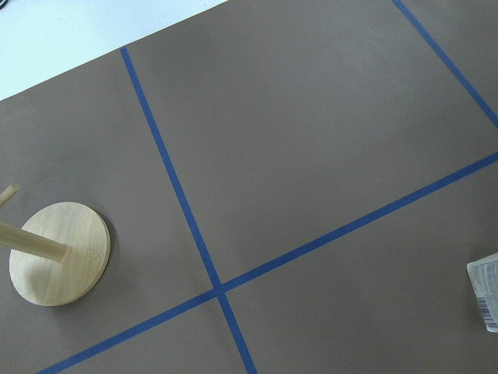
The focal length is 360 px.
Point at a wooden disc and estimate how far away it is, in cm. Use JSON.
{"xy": [45, 282], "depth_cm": 43.3}
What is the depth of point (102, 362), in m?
0.406
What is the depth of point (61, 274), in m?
0.434
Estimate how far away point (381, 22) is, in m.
0.524
